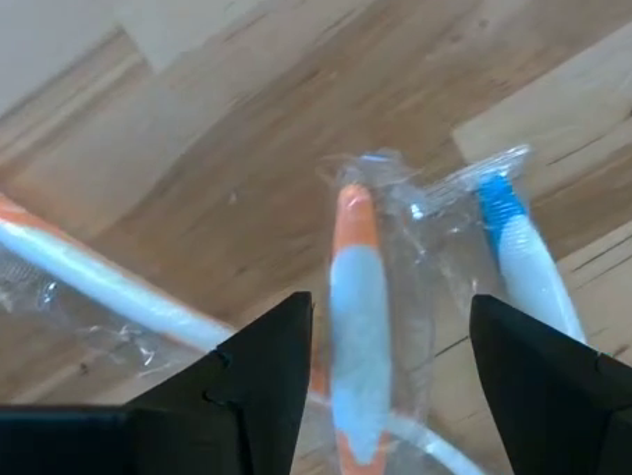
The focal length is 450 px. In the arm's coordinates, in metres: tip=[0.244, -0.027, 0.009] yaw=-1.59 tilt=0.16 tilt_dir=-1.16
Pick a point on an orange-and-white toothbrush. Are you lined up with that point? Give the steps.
Orange-and-white toothbrush: pixel (357, 298)
Going straight down, the gripper lands at: (389, 317)
Gap right in the picture ≈ -0.008 m
Gap up in the picture ≈ 0.006 m
Picture right, in the arm's axes = (cos(yaw), sin(yaw)) = (cos(-1.59), sin(-1.59)) = (-0.019, -1.000)
Picture up, in the arm's axes = (-sin(yaw), cos(yaw)) = (1.000, -0.019)
Move = gap right × picture right + gap up × picture up = -0.008 × (-0.019, -1.000) + 0.006 × (1.000, -0.019) = (0.006, 0.008) m
New position = tip + move = (0.244, -0.027) + (0.006, 0.008) = (0.250, -0.019) m
Length of the move = √(0.006² + 0.008²) = 0.010 m
Lined up (within 0.02 m)? 0.010 < 0.02, so yes
